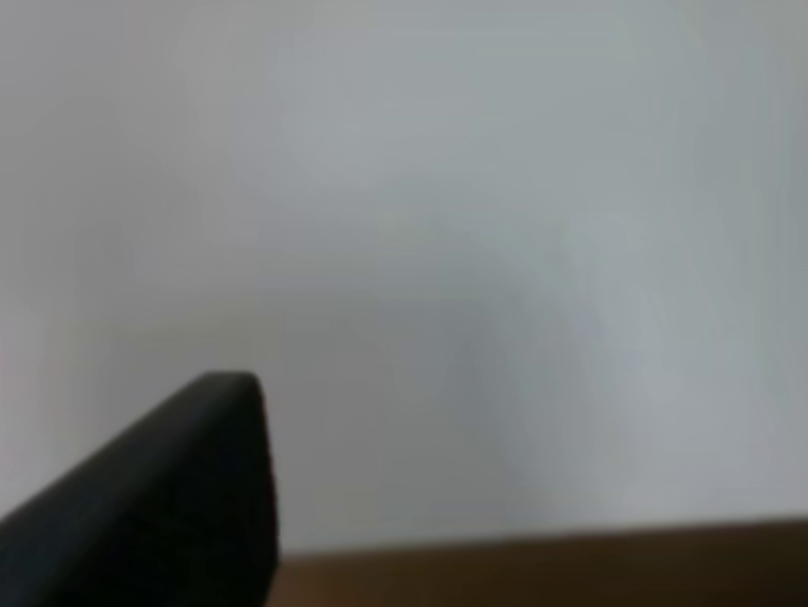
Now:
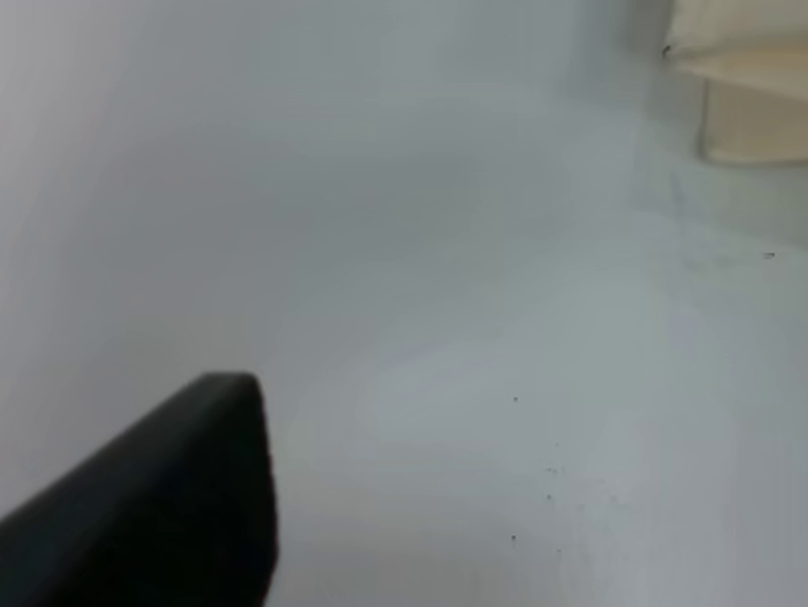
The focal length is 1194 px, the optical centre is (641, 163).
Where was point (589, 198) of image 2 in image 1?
out of view
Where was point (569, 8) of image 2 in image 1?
out of view
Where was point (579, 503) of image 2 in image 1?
[579, 245]
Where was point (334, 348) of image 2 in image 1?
[309, 55]
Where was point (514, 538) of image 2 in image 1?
[508, 279]
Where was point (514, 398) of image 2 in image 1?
[511, 126]
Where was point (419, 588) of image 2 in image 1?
[406, 324]
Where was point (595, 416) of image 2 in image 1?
[600, 151]
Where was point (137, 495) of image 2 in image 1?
on the gripper
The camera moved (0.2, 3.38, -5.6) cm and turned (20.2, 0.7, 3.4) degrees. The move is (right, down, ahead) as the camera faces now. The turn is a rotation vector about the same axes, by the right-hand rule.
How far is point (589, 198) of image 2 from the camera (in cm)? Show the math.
Match in image 1: out of view, so can't triangulate
Estimated depth ≈ 40.3 cm
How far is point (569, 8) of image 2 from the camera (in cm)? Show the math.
Match in image 1: out of view, so can't triangulate
Estimated depth ≈ 44.6 cm
